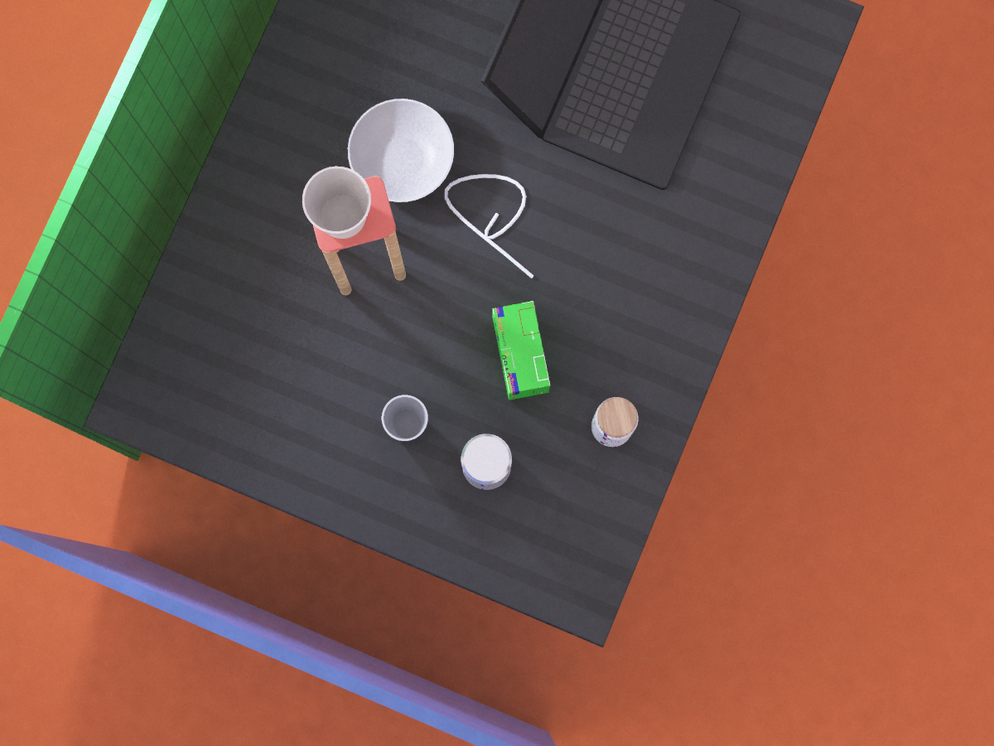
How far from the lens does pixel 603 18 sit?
2746 millimetres

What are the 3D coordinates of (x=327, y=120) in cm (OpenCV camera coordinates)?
(-26.4, -39.3, 273.4)

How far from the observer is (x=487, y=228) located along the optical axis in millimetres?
2704

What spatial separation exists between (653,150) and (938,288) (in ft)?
3.186

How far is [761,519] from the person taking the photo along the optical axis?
337.2 centimetres

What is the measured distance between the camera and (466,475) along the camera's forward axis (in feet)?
8.379

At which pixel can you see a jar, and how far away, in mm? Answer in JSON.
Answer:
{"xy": [615, 421], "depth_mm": 2540}

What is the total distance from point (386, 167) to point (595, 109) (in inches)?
13.29

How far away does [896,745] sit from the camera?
3.311 meters

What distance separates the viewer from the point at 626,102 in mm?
2726

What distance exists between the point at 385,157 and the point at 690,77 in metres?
0.491

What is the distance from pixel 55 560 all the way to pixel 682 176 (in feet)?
3.618

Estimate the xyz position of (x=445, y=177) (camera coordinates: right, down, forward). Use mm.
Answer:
(-79, -297, 2668)

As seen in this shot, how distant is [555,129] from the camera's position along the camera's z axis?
2.721m

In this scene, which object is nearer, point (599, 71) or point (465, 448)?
point (465, 448)

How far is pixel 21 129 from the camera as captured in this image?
3481mm

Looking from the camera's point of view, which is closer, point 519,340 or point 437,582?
point 519,340

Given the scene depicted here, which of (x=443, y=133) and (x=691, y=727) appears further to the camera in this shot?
(x=691, y=727)
